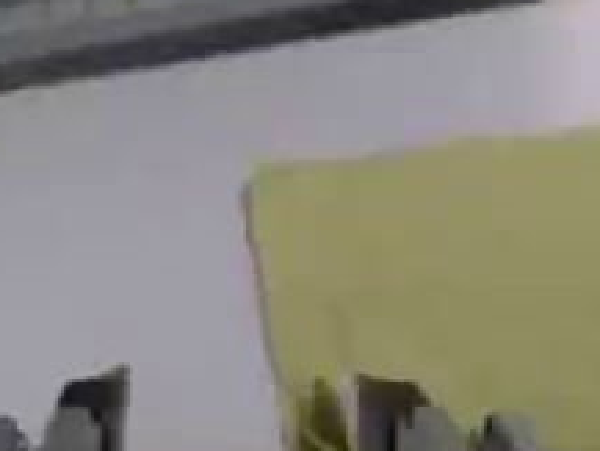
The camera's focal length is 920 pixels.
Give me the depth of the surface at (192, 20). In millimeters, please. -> 1104
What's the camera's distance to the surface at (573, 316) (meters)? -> 0.355
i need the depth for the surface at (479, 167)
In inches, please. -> 18.5
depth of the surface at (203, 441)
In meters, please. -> 0.319
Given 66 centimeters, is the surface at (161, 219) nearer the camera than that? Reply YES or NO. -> YES
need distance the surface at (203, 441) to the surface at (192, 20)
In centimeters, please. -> 85.5
